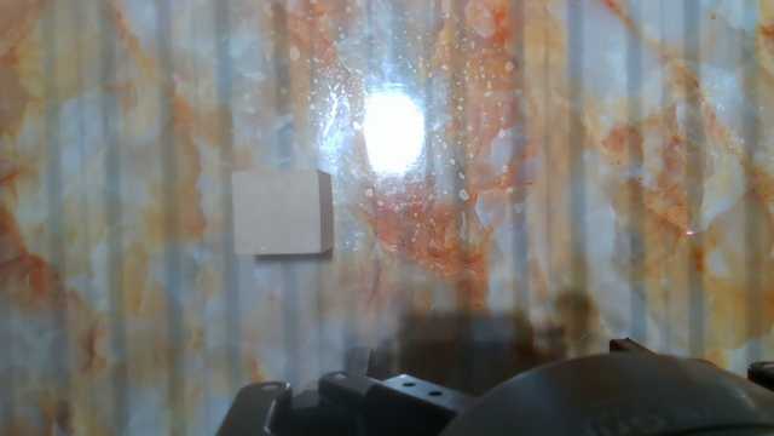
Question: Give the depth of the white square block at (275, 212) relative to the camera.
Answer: Roughly 37 cm.

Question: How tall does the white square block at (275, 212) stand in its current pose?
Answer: Roughly 6 cm.

